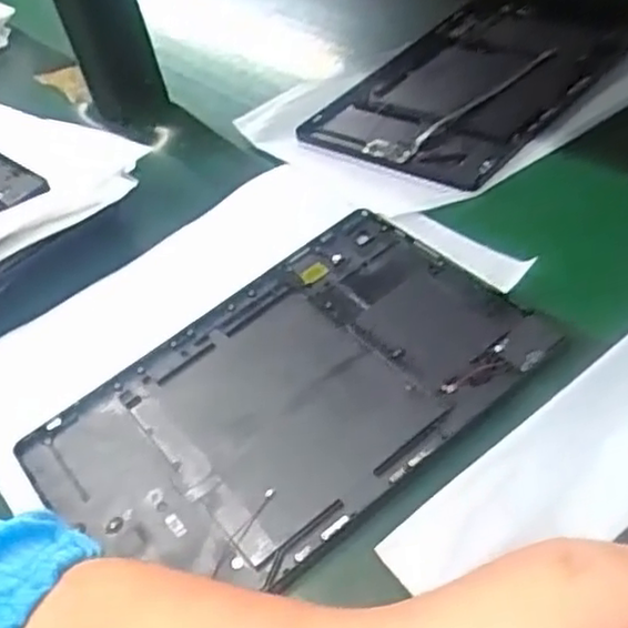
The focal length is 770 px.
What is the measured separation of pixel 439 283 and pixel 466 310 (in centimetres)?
2.6

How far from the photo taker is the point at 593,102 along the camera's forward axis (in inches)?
21.10

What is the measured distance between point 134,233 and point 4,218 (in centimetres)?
7.7

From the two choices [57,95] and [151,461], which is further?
[57,95]

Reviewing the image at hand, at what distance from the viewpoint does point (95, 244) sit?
0.490m

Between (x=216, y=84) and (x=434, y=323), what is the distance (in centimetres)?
36.8

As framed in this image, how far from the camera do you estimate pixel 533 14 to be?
2.178ft

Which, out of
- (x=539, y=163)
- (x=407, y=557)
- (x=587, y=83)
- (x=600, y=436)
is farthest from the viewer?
(x=587, y=83)

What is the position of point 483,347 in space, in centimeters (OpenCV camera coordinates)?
(8.2, 1.6, 37.4)

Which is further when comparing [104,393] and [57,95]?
[57,95]

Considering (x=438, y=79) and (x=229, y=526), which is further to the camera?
(x=438, y=79)

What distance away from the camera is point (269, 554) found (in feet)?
1.061

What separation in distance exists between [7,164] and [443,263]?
30.8 centimetres

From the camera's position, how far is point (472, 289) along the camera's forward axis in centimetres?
40.4

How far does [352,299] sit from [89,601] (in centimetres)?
21.8

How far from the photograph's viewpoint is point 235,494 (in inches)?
13.63

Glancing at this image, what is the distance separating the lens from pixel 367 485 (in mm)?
335

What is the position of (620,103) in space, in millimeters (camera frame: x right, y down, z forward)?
(211, -145, 534)

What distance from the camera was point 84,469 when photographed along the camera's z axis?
1.233 feet

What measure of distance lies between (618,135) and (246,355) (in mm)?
305

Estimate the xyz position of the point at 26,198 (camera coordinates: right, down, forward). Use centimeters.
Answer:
(-17.8, -7.2, 48.1)

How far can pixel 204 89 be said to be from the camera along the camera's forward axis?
0.658m

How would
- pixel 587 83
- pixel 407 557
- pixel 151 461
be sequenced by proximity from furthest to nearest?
pixel 587 83
pixel 151 461
pixel 407 557
